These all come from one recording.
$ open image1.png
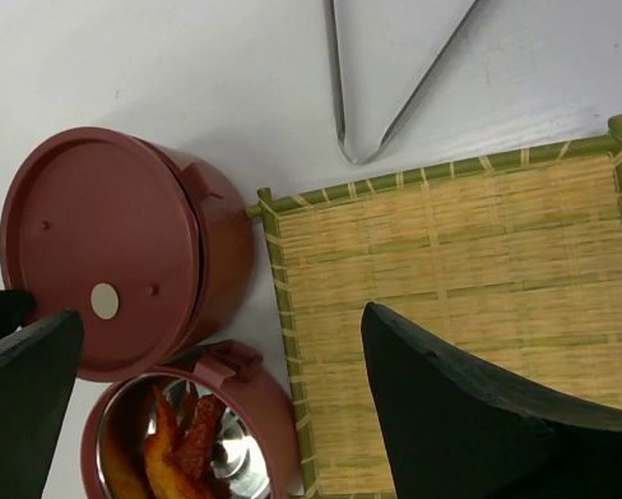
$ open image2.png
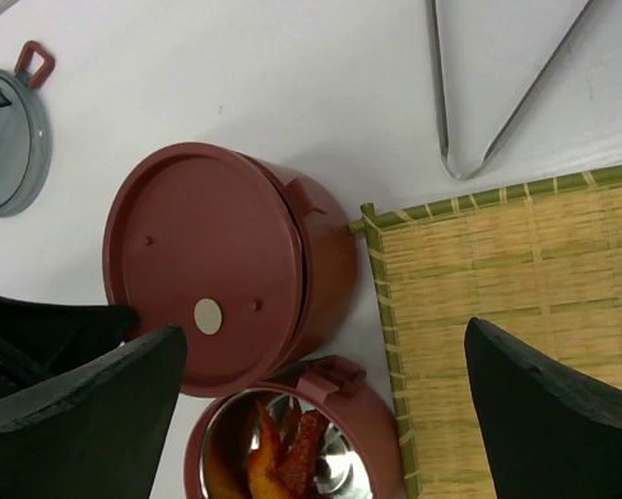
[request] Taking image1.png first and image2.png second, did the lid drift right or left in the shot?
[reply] right
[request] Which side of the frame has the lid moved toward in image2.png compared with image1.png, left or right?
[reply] right
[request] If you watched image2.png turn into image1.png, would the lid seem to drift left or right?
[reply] left
